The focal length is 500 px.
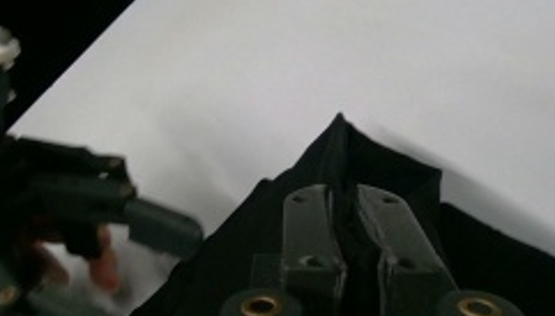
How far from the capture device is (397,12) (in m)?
0.275

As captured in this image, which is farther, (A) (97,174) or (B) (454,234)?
(A) (97,174)

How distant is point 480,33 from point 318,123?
0.087 m

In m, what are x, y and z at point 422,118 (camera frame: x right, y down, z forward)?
(0.064, -0.017, 0.222)

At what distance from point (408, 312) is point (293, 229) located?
0.97 inches

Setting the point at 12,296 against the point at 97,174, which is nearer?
the point at 12,296

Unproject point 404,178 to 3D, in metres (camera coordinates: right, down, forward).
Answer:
(0.052, 0.009, 0.205)

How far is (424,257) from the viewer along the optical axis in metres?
0.078

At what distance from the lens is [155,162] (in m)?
0.337

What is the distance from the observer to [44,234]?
262mm

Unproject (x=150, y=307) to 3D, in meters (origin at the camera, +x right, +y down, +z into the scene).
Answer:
(-0.064, 0.076, 0.252)

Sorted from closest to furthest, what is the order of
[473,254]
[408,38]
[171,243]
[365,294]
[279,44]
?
[365,294] → [473,254] → [171,243] → [408,38] → [279,44]

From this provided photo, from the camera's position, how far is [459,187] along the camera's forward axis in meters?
0.192

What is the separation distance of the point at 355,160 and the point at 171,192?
13.0cm

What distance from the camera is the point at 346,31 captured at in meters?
0.294

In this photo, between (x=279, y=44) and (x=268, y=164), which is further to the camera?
(x=279, y=44)

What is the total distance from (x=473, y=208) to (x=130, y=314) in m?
0.181

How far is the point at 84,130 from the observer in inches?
17.13

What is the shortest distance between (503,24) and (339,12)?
4.34 inches

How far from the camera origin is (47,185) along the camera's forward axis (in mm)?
231

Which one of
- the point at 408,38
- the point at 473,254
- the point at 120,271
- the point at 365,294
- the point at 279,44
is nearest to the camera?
the point at 365,294

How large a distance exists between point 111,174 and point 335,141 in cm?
10.7

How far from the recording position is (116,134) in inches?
15.53
